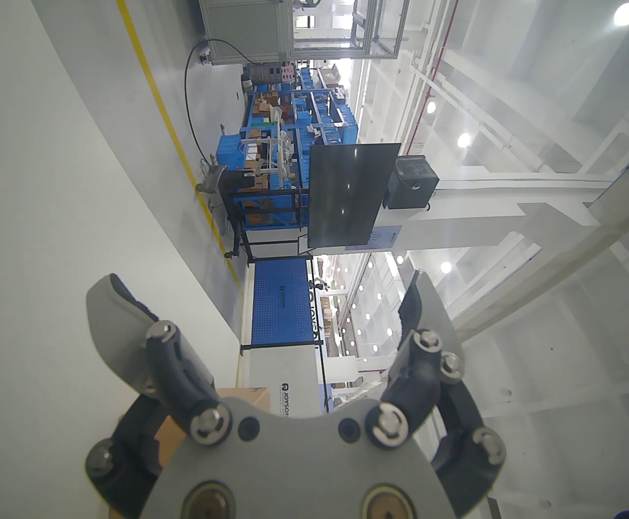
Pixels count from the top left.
Q1. Please tell me whether the spot at (263, 172) or the spot at (98, 189) is farther from the camera. Return JSON.
A1. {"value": "spot at (263, 172)"}

Q2. Would you say the spot at (206, 47) lies more than 5.1 feet from where the camera is? Return JSON.
A2. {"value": true}

Q3. Does the spot at (438, 120) or the spot at (236, 146) sit farther from the camera? Return JSON.
A3. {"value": "spot at (438, 120)"}

Q4. I'd like to know which is nearer the camera: the spot at (418, 156) or the spot at (184, 47). Return JSON.
A4. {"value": "spot at (184, 47)"}

Q5. In three-dimensional space, how far apart are the spot at (206, 47) and the spot at (438, 120) (feet)? Return JSON.
A5. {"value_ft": 14.1}

Q6. Estimate the true distance between the spot at (263, 172) and the spot at (98, 189). I need it in feet. Return JSON.
A6. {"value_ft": 8.4}

